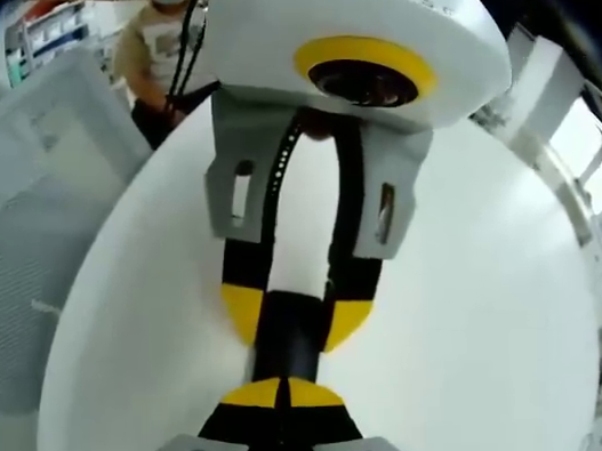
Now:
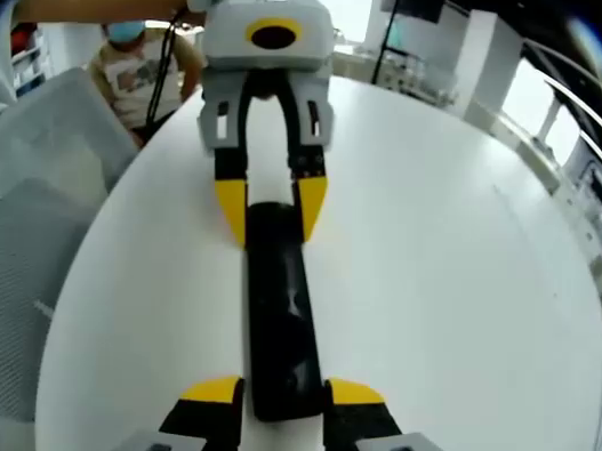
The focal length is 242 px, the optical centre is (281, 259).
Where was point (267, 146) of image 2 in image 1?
[306, 181]
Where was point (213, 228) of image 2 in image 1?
[219, 309]
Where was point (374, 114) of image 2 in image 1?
[435, 145]
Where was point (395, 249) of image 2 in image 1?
[419, 360]
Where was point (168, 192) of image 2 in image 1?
[173, 236]
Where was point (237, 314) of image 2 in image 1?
hidden
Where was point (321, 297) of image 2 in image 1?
hidden
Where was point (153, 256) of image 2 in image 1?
[149, 329]
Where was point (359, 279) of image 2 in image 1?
[368, 397]
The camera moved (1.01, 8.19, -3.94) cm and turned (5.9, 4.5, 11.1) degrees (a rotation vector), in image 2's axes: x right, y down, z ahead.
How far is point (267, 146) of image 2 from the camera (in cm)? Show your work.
Match in image 1: (306, 181)
Lens distortion: too large to triangulate
Depth: about 26.4 cm
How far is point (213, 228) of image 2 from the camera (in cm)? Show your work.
Match in image 1: (219, 309)
Lens distortion: small
Corrected for the turn = (219, 309) rotated by (-5.9, -4.5, -11.1) degrees = (210, 351)
Shift in y = 351 - 228 = 123 px
Pixels from centre = 351 - 259 = 92 px
Depth = (focal length * move down - pixels from centre * move ahead) / shift = (242 * 8.19 - 92 * (-3.94)) / 123 = (1981.98 - (-362.48)) / 123 = 2344.46 / 123 = 19.1 cm
